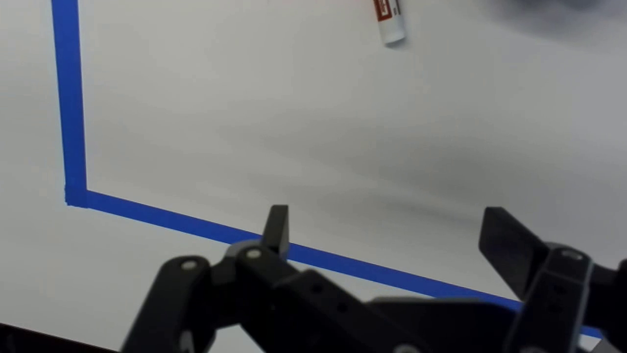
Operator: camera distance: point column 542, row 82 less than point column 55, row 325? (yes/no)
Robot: Yes.
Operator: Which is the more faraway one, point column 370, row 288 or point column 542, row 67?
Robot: Of the two, point column 370, row 288 and point column 542, row 67, the farther is point column 370, row 288.
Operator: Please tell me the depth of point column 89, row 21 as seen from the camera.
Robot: By my estimate, point column 89, row 21 is 31.5 cm from the camera.
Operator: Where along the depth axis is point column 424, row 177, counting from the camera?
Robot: The camera sees point column 424, row 177 at a depth of 35.0 cm.
